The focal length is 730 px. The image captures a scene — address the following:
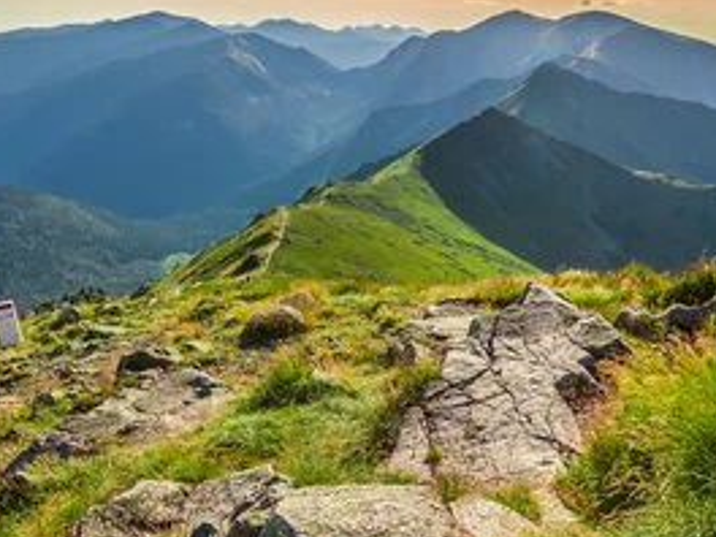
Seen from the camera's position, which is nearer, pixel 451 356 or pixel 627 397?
pixel 627 397

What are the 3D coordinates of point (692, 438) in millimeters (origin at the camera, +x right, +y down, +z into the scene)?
(2851, 1469, 5876)

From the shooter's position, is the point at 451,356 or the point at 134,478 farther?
the point at 451,356

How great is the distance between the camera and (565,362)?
40.3 ft

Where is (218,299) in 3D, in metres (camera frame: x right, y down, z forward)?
(-4.10, 0.95, 24.72)

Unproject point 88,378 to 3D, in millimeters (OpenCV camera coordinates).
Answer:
(-5348, 2239, 17098)

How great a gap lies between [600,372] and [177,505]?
664cm

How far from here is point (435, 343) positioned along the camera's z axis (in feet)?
50.1

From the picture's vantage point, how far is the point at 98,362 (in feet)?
60.6

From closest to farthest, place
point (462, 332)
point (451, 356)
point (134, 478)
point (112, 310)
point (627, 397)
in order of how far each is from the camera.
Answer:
1. point (627, 397)
2. point (134, 478)
3. point (451, 356)
4. point (462, 332)
5. point (112, 310)

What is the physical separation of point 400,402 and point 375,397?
61 centimetres

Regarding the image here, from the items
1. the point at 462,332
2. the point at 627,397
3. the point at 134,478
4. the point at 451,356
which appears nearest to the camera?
the point at 627,397

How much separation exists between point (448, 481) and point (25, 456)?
6781mm

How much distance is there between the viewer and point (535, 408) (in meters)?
10.7

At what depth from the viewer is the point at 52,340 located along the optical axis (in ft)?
72.8

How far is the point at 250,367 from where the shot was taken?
16.1 m

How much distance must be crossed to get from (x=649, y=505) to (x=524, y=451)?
3.55 metres

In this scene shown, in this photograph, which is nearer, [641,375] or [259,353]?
[641,375]

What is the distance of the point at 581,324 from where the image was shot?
14.0 meters

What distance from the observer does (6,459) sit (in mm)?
12668

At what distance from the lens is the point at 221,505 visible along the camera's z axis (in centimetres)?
910

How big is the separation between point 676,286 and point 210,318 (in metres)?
12.5

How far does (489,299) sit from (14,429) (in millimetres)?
10768
